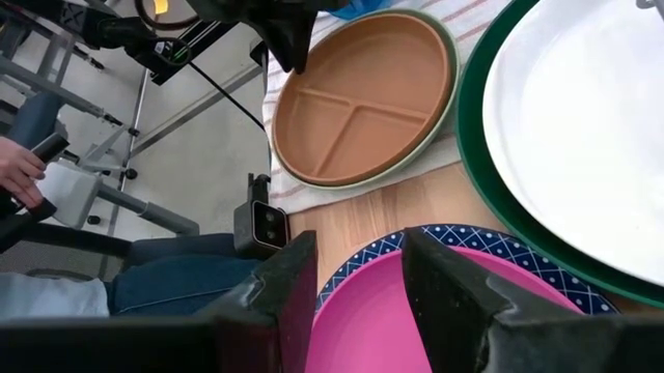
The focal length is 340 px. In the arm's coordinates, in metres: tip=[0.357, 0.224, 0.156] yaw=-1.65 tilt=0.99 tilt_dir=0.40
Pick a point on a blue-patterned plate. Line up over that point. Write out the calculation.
Blue-patterned plate: pixel (358, 264)
Going straight down, the gripper lands at: (475, 297)
Error right in the image: about -0.080 m
Error up in the image: about 0.031 m
Image right, in the arm's axes = (cos(yaw), sin(yaw)) = (cos(-1.65), sin(-1.65)) = (-0.079, -0.997)
Image up, in the arm's axes = (-sin(yaw), cos(yaw)) = (0.997, -0.079)
Move = error right * image right + error up * image up = -0.080 * (-0.079, -0.997) + 0.031 * (0.997, -0.079) = (0.037, 0.077) m
New position = tip + move = (0.357, 0.224) + (0.037, 0.077) = (0.394, 0.301) m
Distance to move = sqrt(0.037^2 + 0.077^2) = 0.085 m
Already lined up (within 0.02 m)? 0.085 >= 0.02, so no
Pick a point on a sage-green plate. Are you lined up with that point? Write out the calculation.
Sage-green plate: pixel (453, 82)
Going straight down, the gripper lands at: (475, 297)
Error right in the image: about 0.016 m (as if seen from straight overhead; perspective puts the point's pixel left of the landing spot)
Error up in the image: about 0.162 m
Image right, in the arm's axes = (cos(yaw), sin(yaw)) = (cos(-1.65), sin(-1.65)) = (-0.079, -0.997)
Image up, in the arm's axes = (-sin(yaw), cos(yaw)) = (0.997, -0.079)
Move = error right * image right + error up * image up = 0.016 * (-0.079, -0.997) + 0.162 * (0.997, -0.079) = (0.160, -0.029) m
New position = tip + move = (0.357, 0.224) + (0.160, -0.029) = (0.517, 0.195) m
Distance to move = sqrt(0.160^2 + (-0.029)^2) = 0.163 m
Lined up (within 0.02 m)? 0.163 >= 0.02, so no
